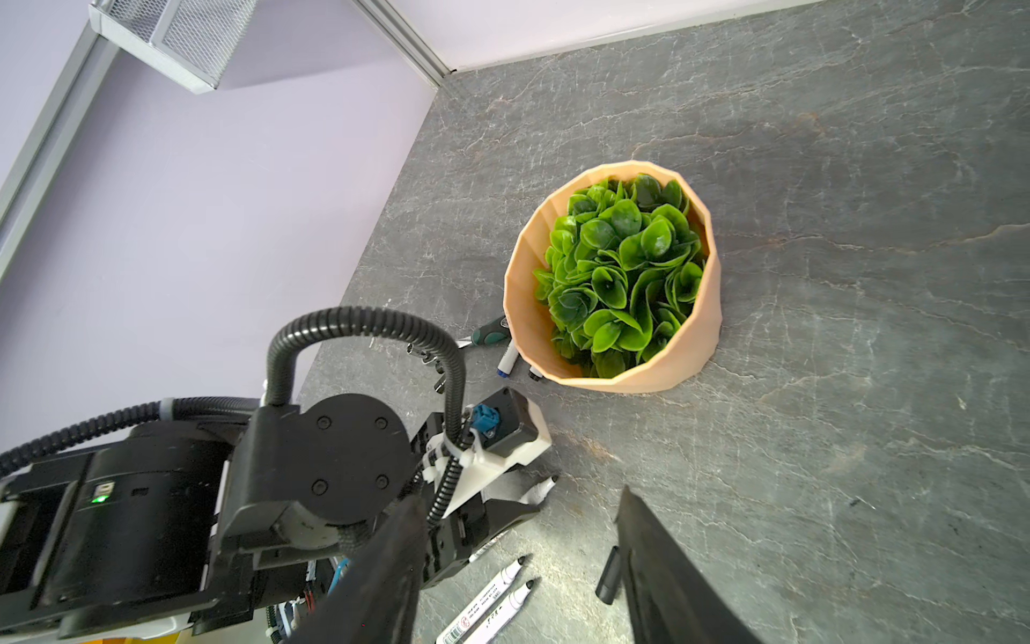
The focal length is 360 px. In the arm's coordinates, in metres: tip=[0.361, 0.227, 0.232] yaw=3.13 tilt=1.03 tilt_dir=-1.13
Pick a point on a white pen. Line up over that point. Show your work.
White pen: at (502, 580)
Spot straight below the gripper: (700, 492)
Offset right in the picture ≈ -0.173 m
Offset up in the picture ≈ -0.068 m
Picture right, in the arm's axes = (cos(yaw), sin(yaw)) = (cos(3.13), sin(3.13)) = (-1.000, 0.012)
Picture up, in the arm's axes = (-sin(yaw), cos(yaw)) = (-0.012, -1.000)
Move = offset right × picture right + offset up × picture up = -0.173 × (-1.000, 0.012) + (-0.068) × (-0.012, -1.000) = (0.174, 0.066) m
Target = tip + move = (0.361, 0.227) + (0.174, 0.066) = (0.535, 0.293) m
Distance to move = √(0.174² + 0.066²) = 0.186 m
Lined up already (within 0.02 m)? 0.186 ≥ 0.02, so no
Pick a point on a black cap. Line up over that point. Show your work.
Black cap: at (609, 582)
Spot straight below the gripper: (700, 492)
Offset right in the picture ≈ -0.074 m
Offset up in the picture ≈ -0.059 m
Picture right, in the arm's axes = (cos(yaw), sin(yaw)) = (cos(3.13), sin(3.13)) = (-1.000, 0.012)
Picture up, in the arm's axes = (-sin(yaw), cos(yaw)) = (-0.012, -1.000)
Move = offset right × picture right + offset up × picture up = -0.074 × (-1.000, 0.012) + (-0.059) × (-0.012, -1.000) = (0.075, 0.058) m
Target = tip + move = (0.361, 0.227) + (0.075, 0.058) = (0.436, 0.285) m
Distance to move = √(0.075² + 0.058²) = 0.095 m
Lined up already (within 0.02 m)? 0.095 ≥ 0.02, so no
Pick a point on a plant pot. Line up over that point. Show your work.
Plant pot: at (523, 264)
Spot straight below the gripper: (700, 492)
Offset right in the picture ≈ -0.073 m
Offset up in the picture ≈ 0.146 m
Picture right, in the arm's axes = (cos(yaw), sin(yaw)) = (cos(3.13), sin(3.13)) = (-1.000, 0.012)
Picture up, in the arm's axes = (-sin(yaw), cos(yaw)) = (-0.012, -1.000)
Move = offset right × picture right + offset up × picture up = -0.073 × (-1.000, 0.012) + 0.146 × (-0.012, -1.000) = (0.071, -0.147) m
Target = tip + move = (0.361, 0.227) + (0.071, -0.147) = (0.432, 0.080) m
Distance to move = √(0.071² + (-0.147)²) = 0.163 m
Lined up already (within 0.02 m)? 0.163 ≥ 0.02, so no
